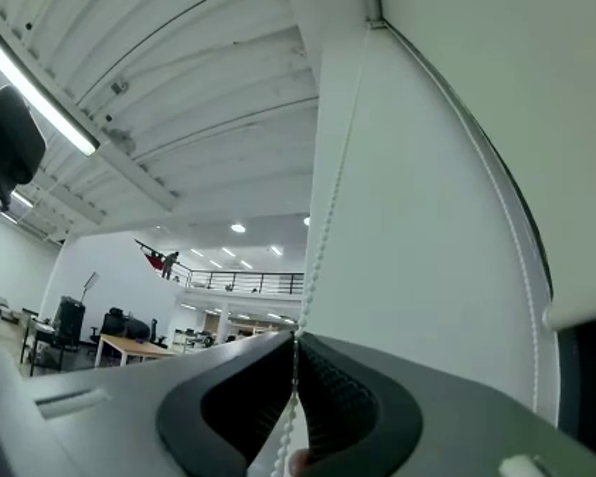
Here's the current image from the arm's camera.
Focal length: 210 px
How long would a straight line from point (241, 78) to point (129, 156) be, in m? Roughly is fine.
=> 1.32
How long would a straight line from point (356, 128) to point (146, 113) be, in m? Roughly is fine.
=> 1.60
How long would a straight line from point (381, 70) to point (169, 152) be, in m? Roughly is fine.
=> 1.72
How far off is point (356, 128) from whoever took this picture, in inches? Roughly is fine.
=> 11
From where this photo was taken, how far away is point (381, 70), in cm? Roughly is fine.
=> 34
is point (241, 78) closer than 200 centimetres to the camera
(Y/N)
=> Y
